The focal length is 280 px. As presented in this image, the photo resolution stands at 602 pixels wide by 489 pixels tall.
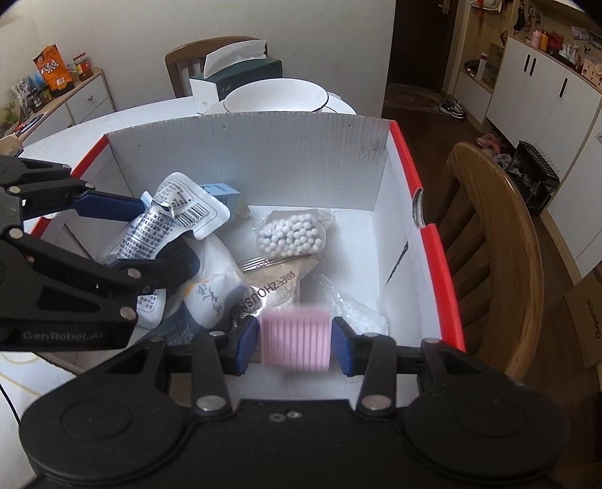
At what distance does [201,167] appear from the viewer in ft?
0.825

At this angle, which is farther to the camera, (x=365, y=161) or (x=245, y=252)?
(x=245, y=252)

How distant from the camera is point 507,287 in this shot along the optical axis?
23.6 cm

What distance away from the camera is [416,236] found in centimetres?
14.6

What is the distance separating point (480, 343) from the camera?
0.254 m

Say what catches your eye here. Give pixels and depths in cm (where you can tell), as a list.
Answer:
- beige packet [274,290]: 17.6 cm
- wooden chair [496,245]: 28.2 cm
- small blue carton [222,192]
- white bag [210,290]: 14.8 cm
- pink ridged tray [295,340]: 14.4 cm

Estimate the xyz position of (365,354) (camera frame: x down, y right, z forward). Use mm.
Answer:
(35, 25, 95)

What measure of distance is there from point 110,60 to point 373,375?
4.816ft

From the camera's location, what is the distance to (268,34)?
84.1 cm

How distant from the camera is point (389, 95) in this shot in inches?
84.34

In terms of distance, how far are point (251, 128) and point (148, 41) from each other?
1.145 metres

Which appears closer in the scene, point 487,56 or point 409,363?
point 409,363

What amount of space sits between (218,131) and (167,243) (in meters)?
0.117

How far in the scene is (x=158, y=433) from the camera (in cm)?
4.2

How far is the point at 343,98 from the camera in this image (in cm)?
108.8

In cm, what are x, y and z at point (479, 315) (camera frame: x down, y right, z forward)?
(7.5, 23.8, 29.9)

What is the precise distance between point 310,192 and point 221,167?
0.296 feet

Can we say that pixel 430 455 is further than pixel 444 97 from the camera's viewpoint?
No
